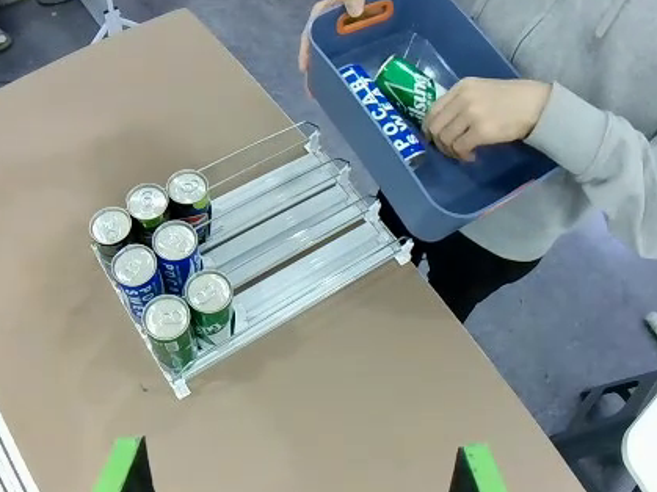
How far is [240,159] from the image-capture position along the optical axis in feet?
2.819

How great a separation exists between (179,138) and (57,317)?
339 millimetres

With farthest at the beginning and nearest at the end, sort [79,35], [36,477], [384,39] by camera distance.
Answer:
1. [79,35]
2. [384,39]
3. [36,477]

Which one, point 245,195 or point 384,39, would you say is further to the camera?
point 245,195

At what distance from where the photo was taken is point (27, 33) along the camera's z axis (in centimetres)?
211.6

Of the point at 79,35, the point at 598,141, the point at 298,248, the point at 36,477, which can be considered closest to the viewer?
the point at 598,141

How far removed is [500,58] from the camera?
24.19 inches

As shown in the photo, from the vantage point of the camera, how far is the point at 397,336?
2.473 feet

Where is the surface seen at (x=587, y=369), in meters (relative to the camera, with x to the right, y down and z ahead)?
(0.895, 0.405, 1.772)

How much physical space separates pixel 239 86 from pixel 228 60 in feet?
0.232

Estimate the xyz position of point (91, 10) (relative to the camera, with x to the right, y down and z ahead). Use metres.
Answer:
(-0.992, -1.035, 2.137)

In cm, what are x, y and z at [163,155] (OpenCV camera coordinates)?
(-25.3, -14.3, 84.5)

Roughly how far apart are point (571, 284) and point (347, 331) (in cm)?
145.5

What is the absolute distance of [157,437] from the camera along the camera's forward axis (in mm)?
645

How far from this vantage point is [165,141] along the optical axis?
85.7cm

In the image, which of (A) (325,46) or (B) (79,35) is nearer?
(A) (325,46)

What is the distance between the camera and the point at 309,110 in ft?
6.850

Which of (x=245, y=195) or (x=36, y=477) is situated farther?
(x=245, y=195)

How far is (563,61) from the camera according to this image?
57.9 centimetres

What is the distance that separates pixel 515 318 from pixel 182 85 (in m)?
1.361

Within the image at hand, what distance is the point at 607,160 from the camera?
1.734 feet

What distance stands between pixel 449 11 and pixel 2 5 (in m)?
2.434

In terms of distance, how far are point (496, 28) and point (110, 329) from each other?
0.620 metres
